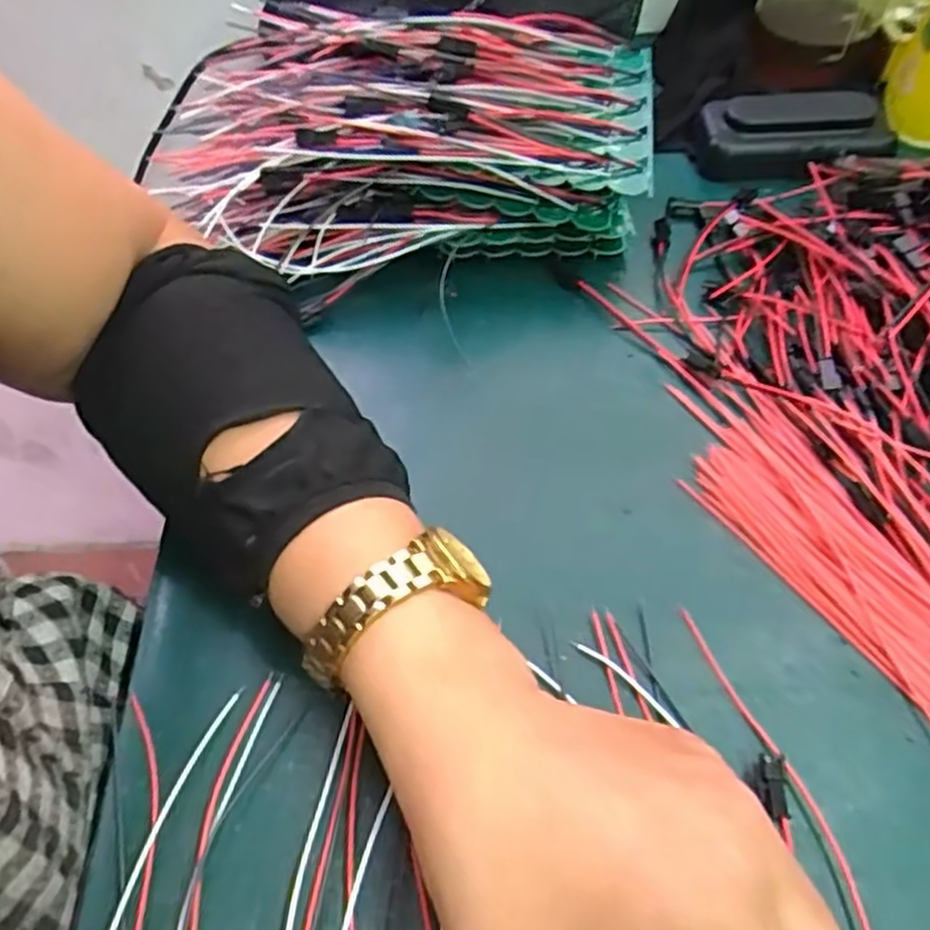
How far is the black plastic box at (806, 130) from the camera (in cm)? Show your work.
Edge pixels: (691, 146), (894, 137)
True size: about 11.0 cm
Size in pixels = sqrt((894 - 691)^2 + (146 - 137)^2) = 203 px
Focal length: about 760 px
Distance from the camera = focal length * true size / size in pixels = 760 * 11.0 / 203 = 41.2 cm
